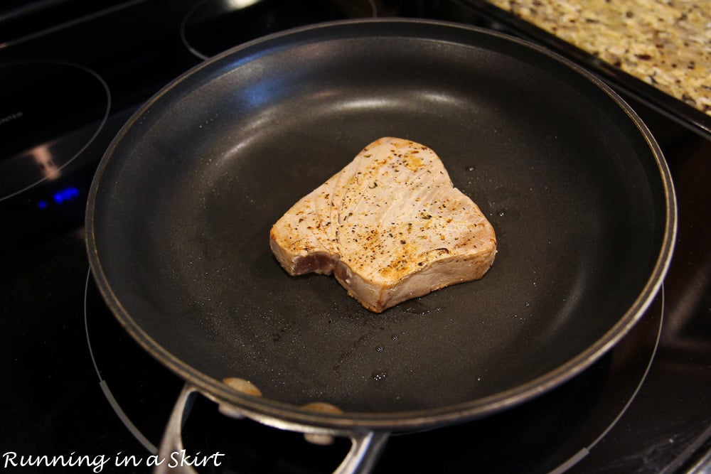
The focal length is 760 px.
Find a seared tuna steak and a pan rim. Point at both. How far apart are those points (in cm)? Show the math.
Seared tuna steak: at (387, 227), depth ≈ 45.0 cm
Pan rim: at (422, 415), depth ≈ 33.1 cm
Gap across the image ≈ 8.4 cm
Depth gap = 45.0 - 33.1 = 11.9 cm
Straight-line distance = sqrt(gap across the image^2 + depth gap^2) = sqrt(8.4^2 + 11.9^2) = 14.6 cm
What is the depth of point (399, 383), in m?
0.406
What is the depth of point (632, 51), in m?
0.555
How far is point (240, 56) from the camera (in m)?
0.518
